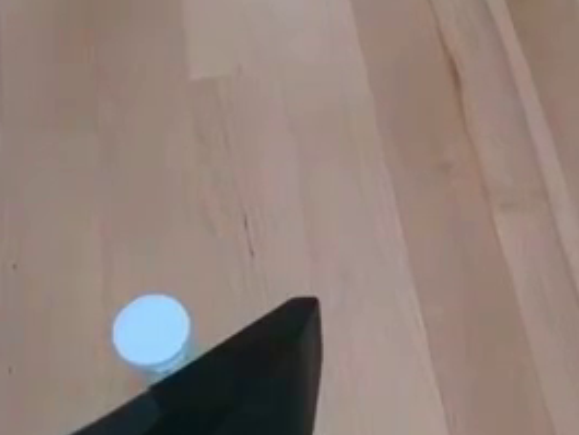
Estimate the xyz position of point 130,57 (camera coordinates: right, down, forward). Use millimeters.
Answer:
(-82, -86, 403)

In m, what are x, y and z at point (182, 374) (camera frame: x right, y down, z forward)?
(-0.011, 0.017, 0.080)

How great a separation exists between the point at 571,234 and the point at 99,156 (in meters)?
0.243

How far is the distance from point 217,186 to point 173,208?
0.023 meters

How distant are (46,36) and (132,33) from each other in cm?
4.3

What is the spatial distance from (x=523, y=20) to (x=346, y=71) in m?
0.117

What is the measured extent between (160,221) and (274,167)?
0.061m

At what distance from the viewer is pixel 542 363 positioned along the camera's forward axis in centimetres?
32.0

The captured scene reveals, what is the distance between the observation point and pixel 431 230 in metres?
0.352

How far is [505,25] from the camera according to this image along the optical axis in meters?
0.409

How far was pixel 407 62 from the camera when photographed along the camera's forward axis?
398 millimetres

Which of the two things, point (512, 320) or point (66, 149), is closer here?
point (512, 320)

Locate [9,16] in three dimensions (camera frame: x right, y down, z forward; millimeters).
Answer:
(-146, -109, 416)

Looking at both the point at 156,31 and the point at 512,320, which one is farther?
the point at 156,31

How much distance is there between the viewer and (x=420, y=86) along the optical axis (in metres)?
0.391

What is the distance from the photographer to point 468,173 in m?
0.366

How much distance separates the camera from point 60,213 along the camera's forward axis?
1.194ft

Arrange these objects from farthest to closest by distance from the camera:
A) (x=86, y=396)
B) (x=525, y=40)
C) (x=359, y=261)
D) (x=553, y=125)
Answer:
(x=525, y=40)
(x=553, y=125)
(x=359, y=261)
(x=86, y=396)

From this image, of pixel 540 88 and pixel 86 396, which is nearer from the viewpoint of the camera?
pixel 86 396

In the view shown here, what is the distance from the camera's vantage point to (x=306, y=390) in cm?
9.5

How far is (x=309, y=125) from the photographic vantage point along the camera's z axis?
1.252ft

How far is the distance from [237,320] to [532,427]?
5.70 inches

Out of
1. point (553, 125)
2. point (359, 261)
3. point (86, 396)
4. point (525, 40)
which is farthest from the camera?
point (525, 40)
